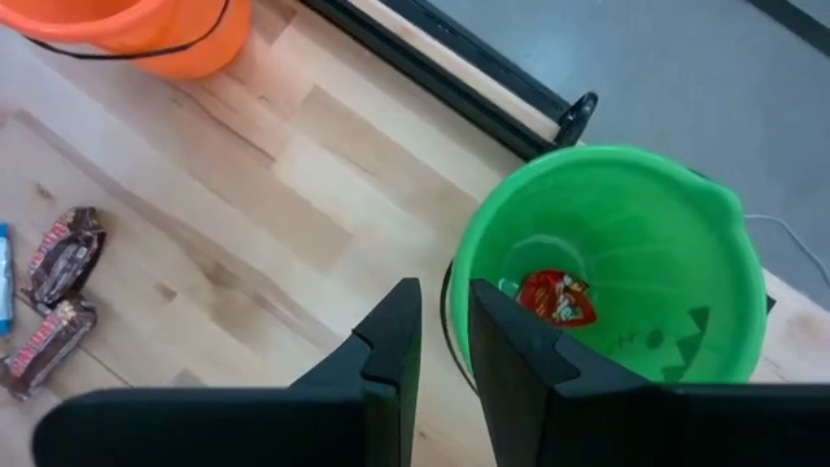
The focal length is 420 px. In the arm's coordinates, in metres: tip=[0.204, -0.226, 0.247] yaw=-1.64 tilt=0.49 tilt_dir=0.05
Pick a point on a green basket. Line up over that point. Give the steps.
Green basket: at (606, 214)
Where the gripper would land: (444, 290)
Error right in the image ~ 0.115 m
Error up in the image ~ 0.055 m
Image right, in the arm's axes = (cos(yaw), sin(yaw)) = (cos(-1.64), sin(-1.64)) = (-0.069, -0.998)
Image up, in the arm's axes = (-sin(yaw), cos(yaw)) = (0.998, -0.069)
Move = error right * image right + error up * image up = 0.115 * (-0.069, -0.998) + 0.055 * (0.998, -0.069) = (0.047, -0.119) m
Target = tip + move = (0.204, -0.226) + (0.047, -0.119) = (0.251, -0.345) m
Distance to move = sqrt(0.047**2 + (-0.119)**2) = 0.128 m
Lined up already (within 0.02 m)? 0.128 >= 0.02, so no
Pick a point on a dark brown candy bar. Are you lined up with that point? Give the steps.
Dark brown candy bar: at (30, 363)
Where the gripper would land: (444, 290)
Error right in the image ~ -0.341 m
Error up in the image ~ -0.062 m
Image right, in the arm's axes = (cos(yaw), sin(yaw)) = (cos(-1.64), sin(-1.64)) = (-0.069, -0.998)
Image up, in the arm's axes = (-sin(yaw), cos(yaw)) = (0.998, -0.069)
Move = error right * image right + error up * image up = -0.341 * (-0.069, -0.998) + (-0.062) * (0.998, -0.069) = (-0.038, 0.345) m
Target = tip + move = (0.204, -0.226) + (-0.038, 0.345) = (0.166, 0.119) m
Distance to move = sqrt((-0.038)**2 + 0.345**2) = 0.347 m
Lined up (within 0.02 m)? 0.347 >= 0.02, so no
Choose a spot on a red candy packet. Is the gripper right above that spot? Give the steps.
Red candy packet: at (554, 292)
Where the gripper would land: (444, 290)
Error right in the image ~ 0.082 m
Error up in the image ~ 0.000 m
Image right, in the arm's axes = (cos(yaw), sin(yaw)) = (cos(-1.64), sin(-1.64)) = (-0.069, -0.998)
Image up, in the arm's axes = (-sin(yaw), cos(yaw)) = (0.998, -0.069)
Move = error right * image right + error up * image up = 0.082 * (-0.069, -0.998) + 0.000 * (0.998, -0.069) = (-0.006, -0.082) m
Target = tip + move = (0.204, -0.226) + (-0.006, -0.082) = (0.198, -0.308) m
Distance to move = sqrt((-0.006)**2 + (-0.082)**2) = 0.082 m
Lined up (within 0.02 m)? 0.082 >= 0.02, so no
